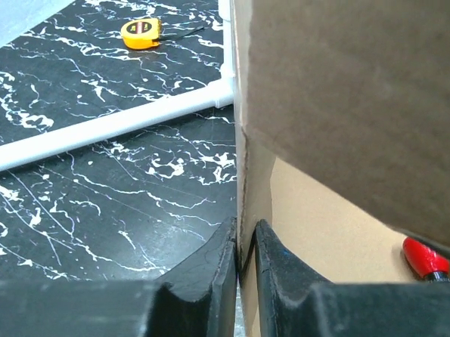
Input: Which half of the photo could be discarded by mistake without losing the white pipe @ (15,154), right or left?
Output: right
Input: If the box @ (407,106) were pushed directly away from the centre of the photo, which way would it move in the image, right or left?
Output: right
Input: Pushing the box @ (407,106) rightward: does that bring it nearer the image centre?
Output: no
